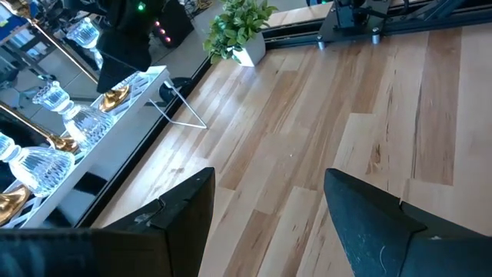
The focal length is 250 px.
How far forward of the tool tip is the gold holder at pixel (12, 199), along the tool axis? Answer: 19.4 cm
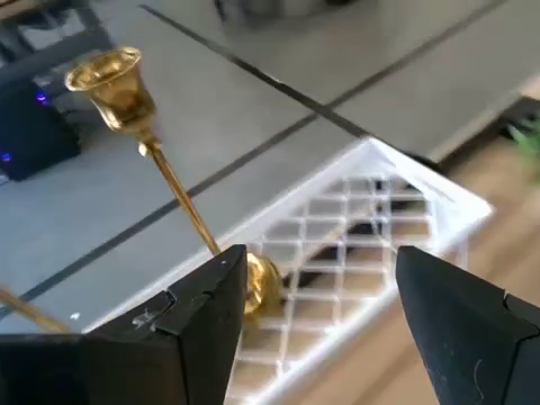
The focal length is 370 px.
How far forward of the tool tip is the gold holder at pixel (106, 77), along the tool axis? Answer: 6.7 cm
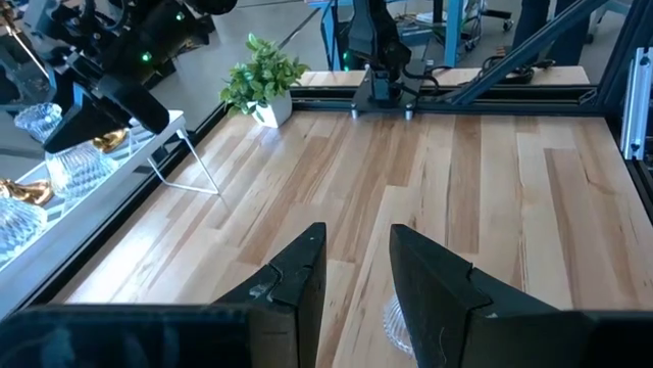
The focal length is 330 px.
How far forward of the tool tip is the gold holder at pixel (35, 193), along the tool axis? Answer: 24.3 cm
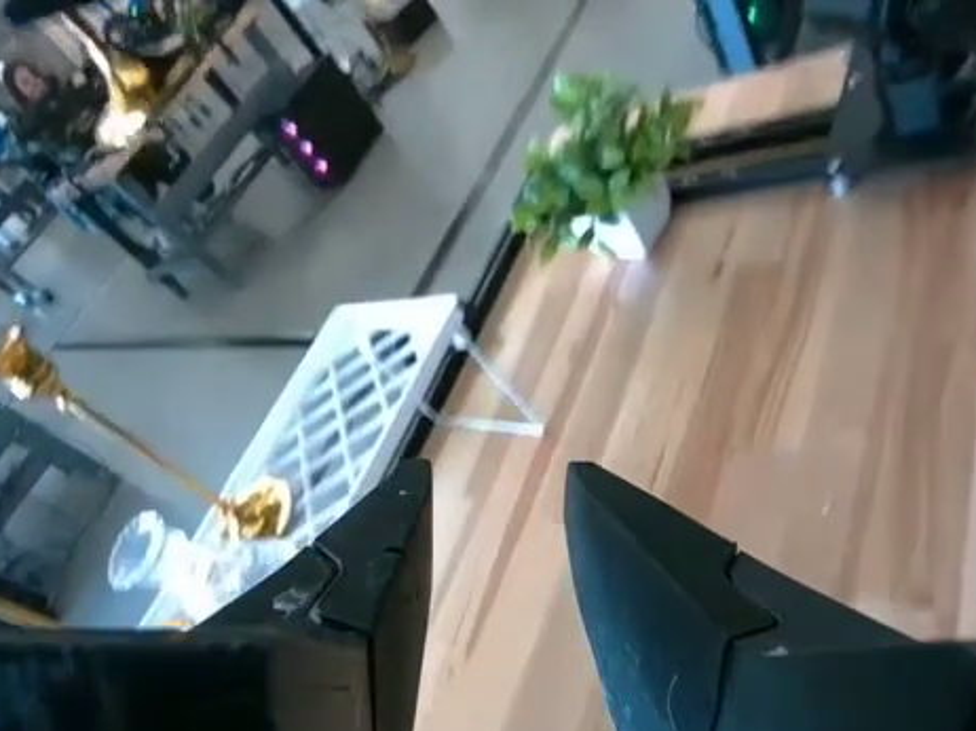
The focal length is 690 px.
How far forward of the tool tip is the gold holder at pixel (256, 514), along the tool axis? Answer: 30.0 cm
